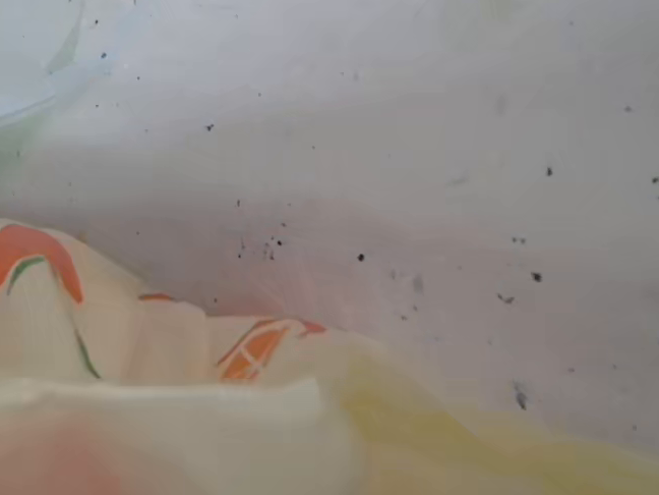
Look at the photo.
<question>Is point [207, 159] nearer to the camera than point [405, 372], or the other way round?</question>
<answer>point [405, 372]</answer>
<question>What's the distance between point [405, 372] and point [415, 159]? A rough figure will do. Don't use digits.</question>
<answer>six centimetres</answer>
<question>i need the depth for point [519, 200]
A rough figure will do. Don't use digits.</question>
<answer>twenty-one centimetres</answer>
